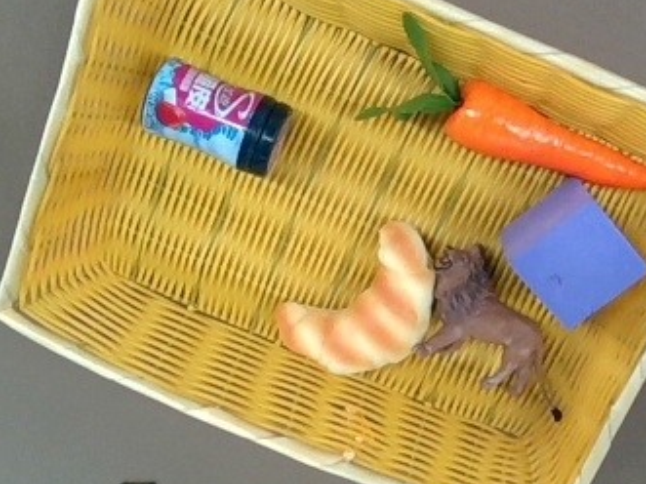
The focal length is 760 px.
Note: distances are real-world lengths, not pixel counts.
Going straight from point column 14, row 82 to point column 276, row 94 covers 173 millimetres.
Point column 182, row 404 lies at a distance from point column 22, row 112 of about 218 millimetres.
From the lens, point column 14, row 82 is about 521 millimetres away.
